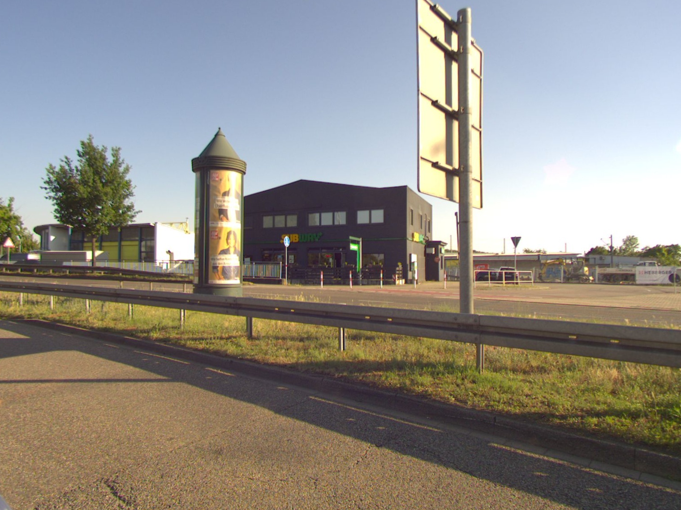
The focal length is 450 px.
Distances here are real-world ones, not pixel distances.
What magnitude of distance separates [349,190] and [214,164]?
23.2m

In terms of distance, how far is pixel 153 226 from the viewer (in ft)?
183

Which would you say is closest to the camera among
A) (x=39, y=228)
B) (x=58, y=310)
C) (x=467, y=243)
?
(x=467, y=243)

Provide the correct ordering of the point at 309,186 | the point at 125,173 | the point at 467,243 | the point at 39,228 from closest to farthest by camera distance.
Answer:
the point at 467,243, the point at 125,173, the point at 309,186, the point at 39,228

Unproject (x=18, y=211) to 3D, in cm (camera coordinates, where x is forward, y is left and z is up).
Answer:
(3799, 2806, 372)

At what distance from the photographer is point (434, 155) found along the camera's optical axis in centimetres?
724

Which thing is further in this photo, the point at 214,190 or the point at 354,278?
the point at 354,278

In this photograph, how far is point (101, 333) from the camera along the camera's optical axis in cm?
855

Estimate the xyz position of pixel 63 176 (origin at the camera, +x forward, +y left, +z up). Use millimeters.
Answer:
(31674, 20075, 5556)

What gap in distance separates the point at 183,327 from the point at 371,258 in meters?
34.1

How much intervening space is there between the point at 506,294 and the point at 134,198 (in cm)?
2709

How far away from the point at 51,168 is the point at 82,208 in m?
3.16

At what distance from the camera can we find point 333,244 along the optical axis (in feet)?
119

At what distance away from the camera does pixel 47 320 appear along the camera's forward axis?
10.2 m

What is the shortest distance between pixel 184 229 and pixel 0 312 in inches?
1697

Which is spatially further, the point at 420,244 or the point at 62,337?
the point at 420,244

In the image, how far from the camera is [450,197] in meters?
7.55

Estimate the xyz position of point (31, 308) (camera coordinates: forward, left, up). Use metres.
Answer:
(13.47, 9.54, -1.59)

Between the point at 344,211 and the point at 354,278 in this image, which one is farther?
the point at 344,211

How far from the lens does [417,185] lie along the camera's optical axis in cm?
671

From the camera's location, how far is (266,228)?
39001 mm

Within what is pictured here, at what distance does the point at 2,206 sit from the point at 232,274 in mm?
35818

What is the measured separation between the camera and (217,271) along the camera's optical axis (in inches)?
525
